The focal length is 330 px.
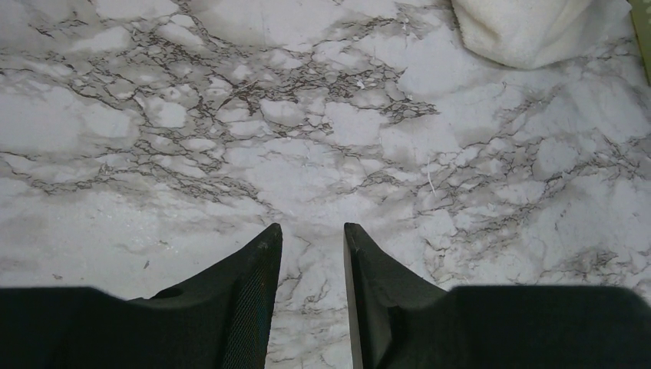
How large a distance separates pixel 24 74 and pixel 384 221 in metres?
0.303

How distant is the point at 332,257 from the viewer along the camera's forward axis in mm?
295

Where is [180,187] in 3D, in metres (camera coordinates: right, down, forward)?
(-0.117, -0.001, 0.261)

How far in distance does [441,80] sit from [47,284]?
385 millimetres

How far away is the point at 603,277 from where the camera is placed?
40.5cm

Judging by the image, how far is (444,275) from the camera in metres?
0.332

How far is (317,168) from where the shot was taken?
0.299 meters

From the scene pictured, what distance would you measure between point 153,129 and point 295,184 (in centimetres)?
12.1

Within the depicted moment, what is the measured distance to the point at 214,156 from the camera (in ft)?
0.890

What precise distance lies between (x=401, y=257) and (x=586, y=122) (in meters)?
0.320

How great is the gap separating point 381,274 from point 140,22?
286 mm

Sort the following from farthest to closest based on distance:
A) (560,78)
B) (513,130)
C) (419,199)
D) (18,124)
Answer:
(560,78)
(513,130)
(419,199)
(18,124)

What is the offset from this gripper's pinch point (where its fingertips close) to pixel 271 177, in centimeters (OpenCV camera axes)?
(-4.2, -2.8, 13.6)

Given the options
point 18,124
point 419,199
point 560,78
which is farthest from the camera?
point 560,78

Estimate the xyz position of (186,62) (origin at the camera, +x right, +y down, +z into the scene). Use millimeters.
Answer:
(-117, -103, 271)

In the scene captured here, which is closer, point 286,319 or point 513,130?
point 286,319

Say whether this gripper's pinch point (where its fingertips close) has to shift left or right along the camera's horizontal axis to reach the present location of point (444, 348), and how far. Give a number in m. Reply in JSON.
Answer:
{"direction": "right", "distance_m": 0.021}

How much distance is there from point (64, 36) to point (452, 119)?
0.348 meters

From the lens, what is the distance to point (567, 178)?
40.2 centimetres

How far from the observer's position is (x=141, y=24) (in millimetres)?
263

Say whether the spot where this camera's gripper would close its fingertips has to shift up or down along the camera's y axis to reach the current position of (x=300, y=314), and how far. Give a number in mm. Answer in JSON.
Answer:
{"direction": "down", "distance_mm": 88}

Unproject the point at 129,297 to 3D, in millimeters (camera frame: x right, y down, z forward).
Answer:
(-146, 79, 242)

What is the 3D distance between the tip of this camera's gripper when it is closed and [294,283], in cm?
14.8

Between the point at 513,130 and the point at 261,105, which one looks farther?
the point at 513,130

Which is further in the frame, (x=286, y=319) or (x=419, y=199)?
(x=419, y=199)

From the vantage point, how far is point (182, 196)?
10.26 inches

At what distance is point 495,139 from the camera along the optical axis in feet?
1.217
